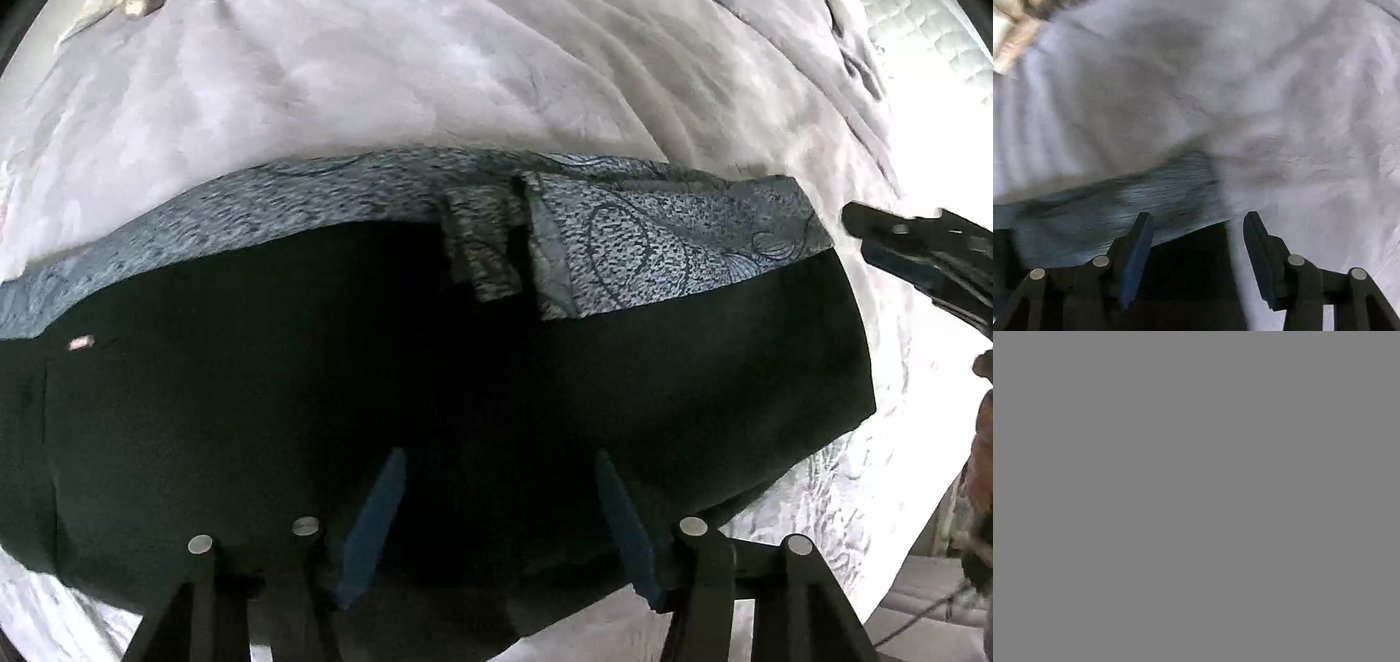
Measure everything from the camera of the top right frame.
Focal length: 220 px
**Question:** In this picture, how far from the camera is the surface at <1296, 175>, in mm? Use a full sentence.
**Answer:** From where the picture was taken, the surface at <1296, 175> is about 172 mm away.

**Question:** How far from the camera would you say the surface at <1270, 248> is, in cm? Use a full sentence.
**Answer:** The surface at <1270, 248> appears at a camera distance of 8.8 cm.

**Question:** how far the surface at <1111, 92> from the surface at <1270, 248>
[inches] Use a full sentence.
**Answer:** The surface at <1270, 248> lies at a distance from the surface at <1111, 92> of about 9.2 in.

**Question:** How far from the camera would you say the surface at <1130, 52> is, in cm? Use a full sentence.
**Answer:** Seen from the camera, the surface at <1130, 52> lies at a depth of 25.3 cm.

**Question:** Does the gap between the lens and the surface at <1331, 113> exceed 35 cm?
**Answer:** No

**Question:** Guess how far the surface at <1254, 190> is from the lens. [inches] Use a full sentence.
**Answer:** The range from the camera to the surface at <1254, 190> is 7.0 in.

